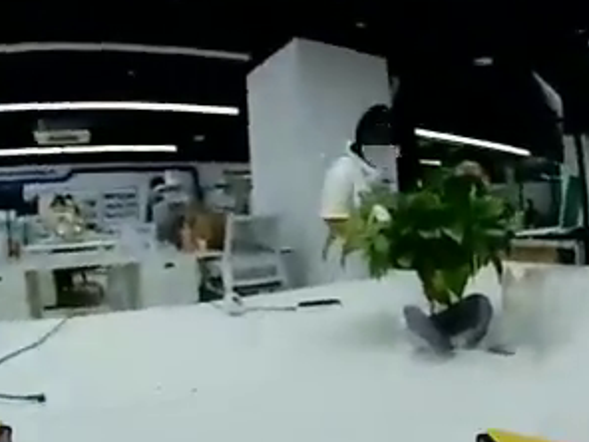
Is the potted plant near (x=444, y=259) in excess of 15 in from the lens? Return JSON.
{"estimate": true}
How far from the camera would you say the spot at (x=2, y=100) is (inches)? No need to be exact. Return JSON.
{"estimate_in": 141}
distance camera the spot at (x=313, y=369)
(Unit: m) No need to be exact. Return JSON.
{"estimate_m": 0.65}
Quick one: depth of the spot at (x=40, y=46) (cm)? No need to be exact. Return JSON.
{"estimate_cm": 280}
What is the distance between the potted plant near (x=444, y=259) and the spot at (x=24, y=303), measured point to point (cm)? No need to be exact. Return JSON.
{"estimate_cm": 240}
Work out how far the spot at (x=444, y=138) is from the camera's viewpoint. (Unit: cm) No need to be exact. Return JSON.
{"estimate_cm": 452}
